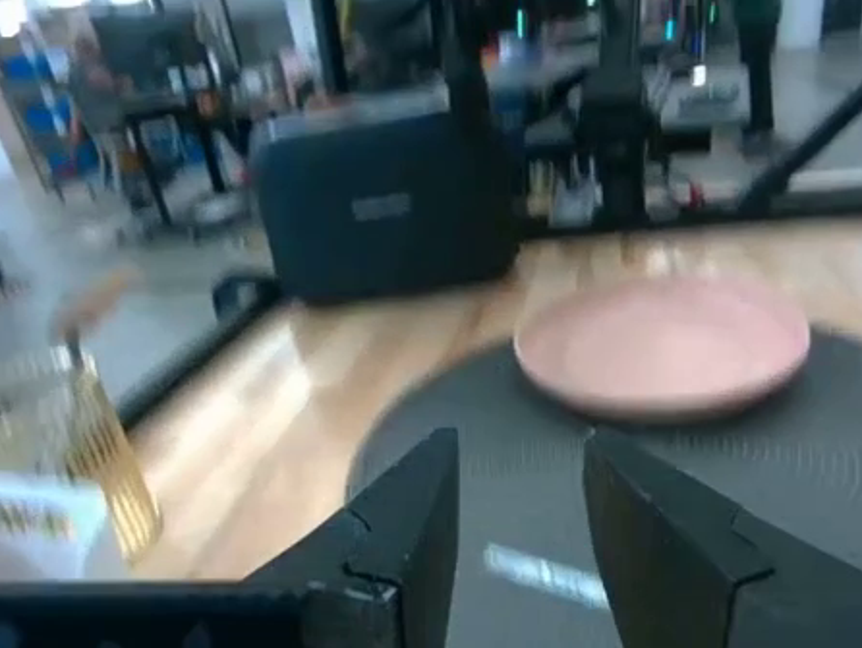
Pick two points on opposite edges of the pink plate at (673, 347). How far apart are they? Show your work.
Physical span ≈ 18.7 cm
Opposite edges: (517, 349), (808, 349)
Apparent span = 808 − 517 = 291 px
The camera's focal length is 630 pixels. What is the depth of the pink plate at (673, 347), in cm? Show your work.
Distance = focal length × physical span ÷ apparent span = 630 × 18.7 ÷ 291 = 40.5 cm
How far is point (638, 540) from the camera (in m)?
0.08
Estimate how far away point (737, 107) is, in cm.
104.5
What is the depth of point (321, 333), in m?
0.58
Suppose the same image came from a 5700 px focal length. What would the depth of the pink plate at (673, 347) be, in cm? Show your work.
Distance = focal length × physical span ÷ apparent span = 5700 × 18.7 ÷ 291 = 366.3 cm
